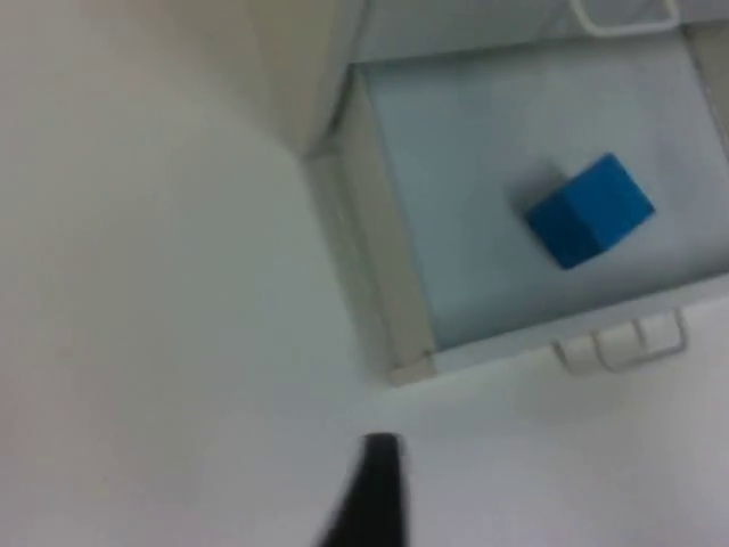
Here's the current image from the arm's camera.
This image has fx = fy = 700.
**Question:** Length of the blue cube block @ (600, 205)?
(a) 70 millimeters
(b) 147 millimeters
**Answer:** a

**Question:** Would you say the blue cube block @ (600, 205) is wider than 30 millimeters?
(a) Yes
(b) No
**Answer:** a

